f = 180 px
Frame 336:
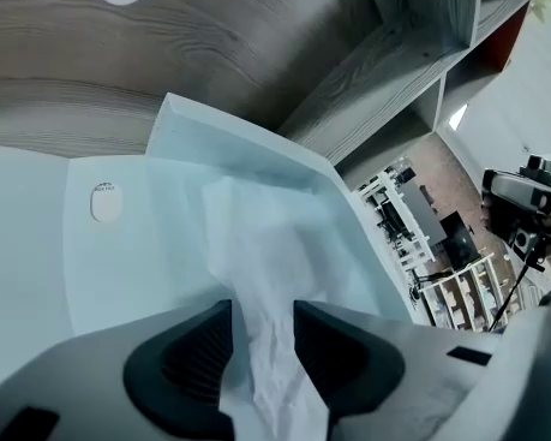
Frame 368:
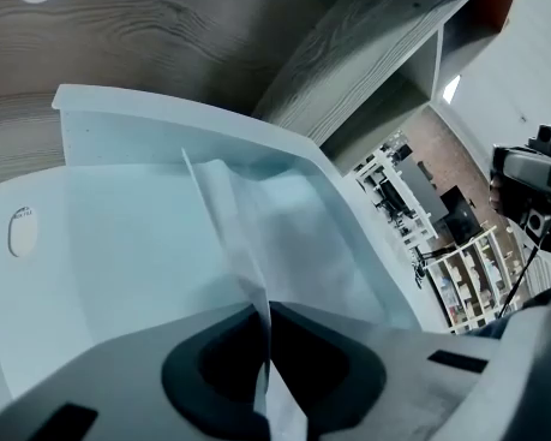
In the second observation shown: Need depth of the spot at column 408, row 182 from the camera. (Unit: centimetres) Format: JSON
{"result_cm": 190.7}
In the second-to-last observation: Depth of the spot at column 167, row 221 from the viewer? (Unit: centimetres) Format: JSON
{"result_cm": 11.3}
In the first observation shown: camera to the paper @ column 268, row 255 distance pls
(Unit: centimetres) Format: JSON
{"result_cm": 15.7}
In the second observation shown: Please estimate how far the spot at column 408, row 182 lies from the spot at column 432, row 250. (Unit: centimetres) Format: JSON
{"result_cm": 253.0}
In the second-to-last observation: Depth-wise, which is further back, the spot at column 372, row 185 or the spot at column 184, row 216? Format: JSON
{"result": "spot at column 372, row 185"}
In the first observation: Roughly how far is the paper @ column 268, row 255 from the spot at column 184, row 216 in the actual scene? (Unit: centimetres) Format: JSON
{"result_cm": 7.7}
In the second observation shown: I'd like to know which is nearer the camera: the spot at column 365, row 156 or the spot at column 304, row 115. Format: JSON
{"result": "spot at column 304, row 115"}
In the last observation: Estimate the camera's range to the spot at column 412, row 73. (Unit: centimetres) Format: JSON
{"result_cm": 25.7}
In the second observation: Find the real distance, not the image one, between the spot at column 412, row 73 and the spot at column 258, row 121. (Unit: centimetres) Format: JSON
{"result_cm": 37.8}
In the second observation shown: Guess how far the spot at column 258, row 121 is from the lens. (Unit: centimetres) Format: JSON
{"result_cm": 14.3}
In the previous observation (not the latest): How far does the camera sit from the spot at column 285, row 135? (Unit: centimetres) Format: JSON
{"result_cm": 32.5}
